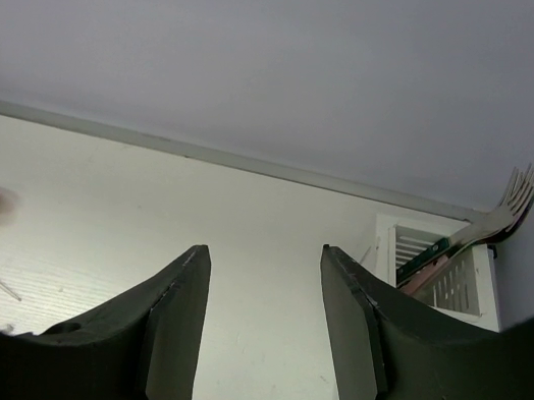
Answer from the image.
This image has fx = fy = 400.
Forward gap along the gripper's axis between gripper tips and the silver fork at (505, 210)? 5.5 in more.
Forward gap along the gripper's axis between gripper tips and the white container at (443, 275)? 5.1 in more.
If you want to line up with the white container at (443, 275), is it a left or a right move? Right, that's it.
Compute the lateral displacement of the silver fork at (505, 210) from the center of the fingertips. Maybe 8.3 in right.
